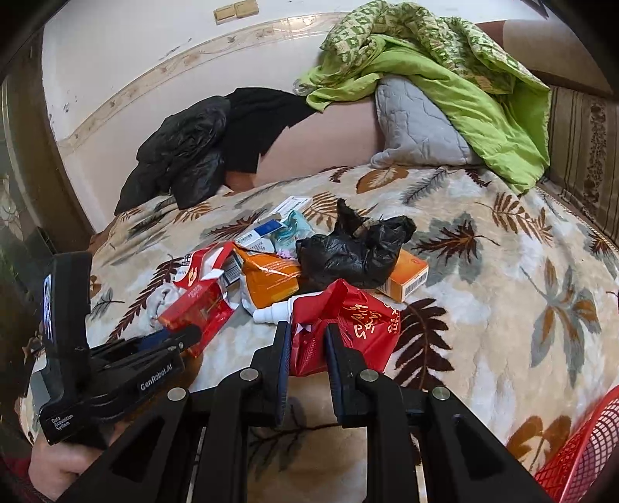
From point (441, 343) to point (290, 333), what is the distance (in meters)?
0.141

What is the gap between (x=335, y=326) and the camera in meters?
0.111

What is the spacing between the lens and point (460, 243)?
265 mm

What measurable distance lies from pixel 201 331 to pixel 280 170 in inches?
20.95

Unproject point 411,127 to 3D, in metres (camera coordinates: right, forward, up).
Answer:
(0.249, 0.450, 0.331)

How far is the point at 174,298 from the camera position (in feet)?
0.772

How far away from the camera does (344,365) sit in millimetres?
83

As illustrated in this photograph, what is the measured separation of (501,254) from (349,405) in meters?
0.294

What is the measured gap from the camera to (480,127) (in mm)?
387

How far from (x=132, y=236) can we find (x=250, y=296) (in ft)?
1.709

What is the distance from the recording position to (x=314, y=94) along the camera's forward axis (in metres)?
0.572

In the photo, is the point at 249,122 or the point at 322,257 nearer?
the point at 322,257

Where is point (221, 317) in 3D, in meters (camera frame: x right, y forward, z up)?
(-0.092, 0.245, -0.054)

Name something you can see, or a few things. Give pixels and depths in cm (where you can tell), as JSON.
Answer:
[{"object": "crumpled red bag", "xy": [348, 321], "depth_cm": 12.5}, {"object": "orange box", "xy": [406, 279], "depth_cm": 21.4}, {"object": "black plastic bag", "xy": [348, 252], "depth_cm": 20.3}, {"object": "red mesh basket", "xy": [580, 445]}]

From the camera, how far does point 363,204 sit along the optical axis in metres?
0.404

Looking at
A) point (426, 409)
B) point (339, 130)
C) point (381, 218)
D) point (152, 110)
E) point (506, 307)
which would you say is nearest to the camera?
point (426, 409)

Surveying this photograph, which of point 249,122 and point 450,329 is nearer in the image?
point 450,329

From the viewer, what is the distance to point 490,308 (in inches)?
7.02
